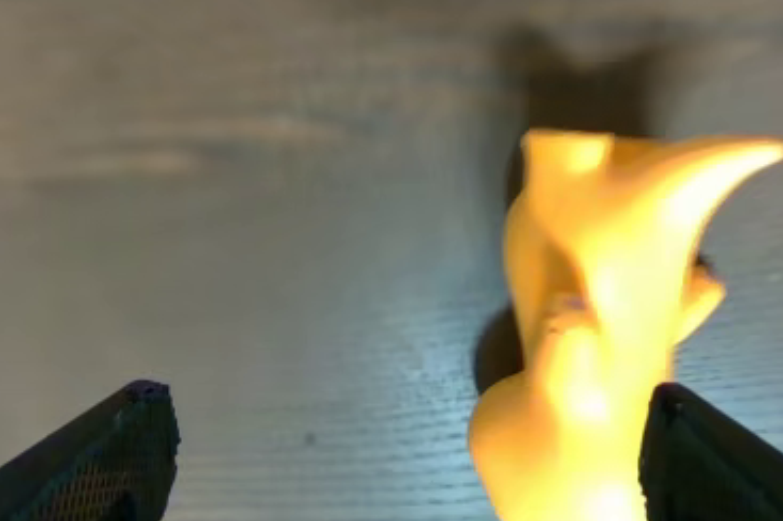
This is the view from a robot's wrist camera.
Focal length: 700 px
left/right shift for the yellow toy	6.5 centimeters right
depth of the yellow toy	19.9 centimeters
